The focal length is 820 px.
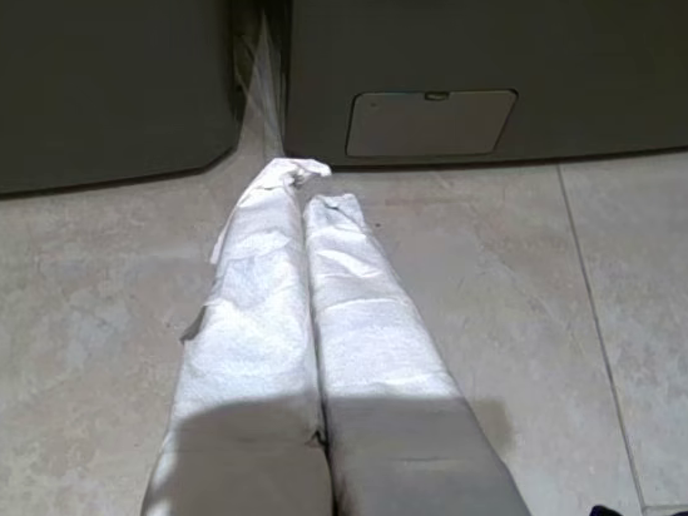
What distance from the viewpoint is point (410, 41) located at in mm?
778

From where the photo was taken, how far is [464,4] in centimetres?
74.1

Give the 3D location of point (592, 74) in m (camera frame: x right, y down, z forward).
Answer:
(0.239, -0.182, 0.854)

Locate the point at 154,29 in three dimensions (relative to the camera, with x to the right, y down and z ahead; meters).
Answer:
(-0.173, -0.208, 0.728)

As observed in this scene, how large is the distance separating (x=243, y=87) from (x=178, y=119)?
12.3 centimetres

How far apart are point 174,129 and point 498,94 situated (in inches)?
13.15

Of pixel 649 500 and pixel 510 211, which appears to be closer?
pixel 649 500

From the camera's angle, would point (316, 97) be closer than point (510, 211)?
Yes

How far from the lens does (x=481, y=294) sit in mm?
916

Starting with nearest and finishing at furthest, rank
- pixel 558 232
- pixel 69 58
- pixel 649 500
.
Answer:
pixel 69 58
pixel 649 500
pixel 558 232

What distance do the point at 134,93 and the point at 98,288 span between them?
223 mm

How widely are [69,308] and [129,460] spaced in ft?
0.602

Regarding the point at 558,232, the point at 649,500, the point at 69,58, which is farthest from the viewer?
the point at 558,232

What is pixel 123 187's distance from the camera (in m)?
0.941

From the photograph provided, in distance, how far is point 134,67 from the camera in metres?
0.764

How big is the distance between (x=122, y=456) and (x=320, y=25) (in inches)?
17.95

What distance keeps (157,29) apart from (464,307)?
43.0 cm

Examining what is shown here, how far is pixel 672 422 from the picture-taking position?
0.864 meters

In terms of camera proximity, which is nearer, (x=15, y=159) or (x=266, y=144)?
(x=15, y=159)

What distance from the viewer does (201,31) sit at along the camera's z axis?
753 millimetres

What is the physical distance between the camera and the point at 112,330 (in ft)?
2.818

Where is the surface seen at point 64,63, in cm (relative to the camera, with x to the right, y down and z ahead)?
(-26.1, -18.2, 73.6)

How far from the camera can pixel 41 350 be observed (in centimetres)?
84.1
